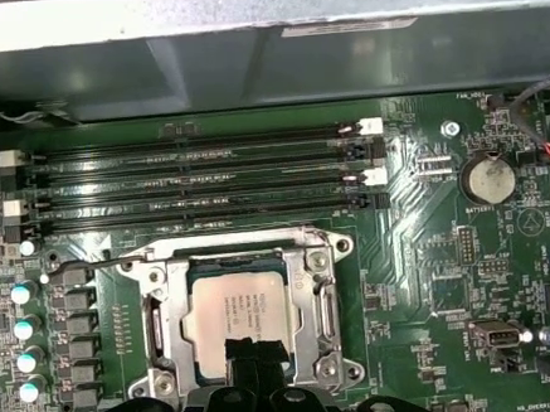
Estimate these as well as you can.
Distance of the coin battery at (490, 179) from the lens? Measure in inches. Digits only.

8.4

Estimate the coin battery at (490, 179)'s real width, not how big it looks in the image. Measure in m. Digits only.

0.023

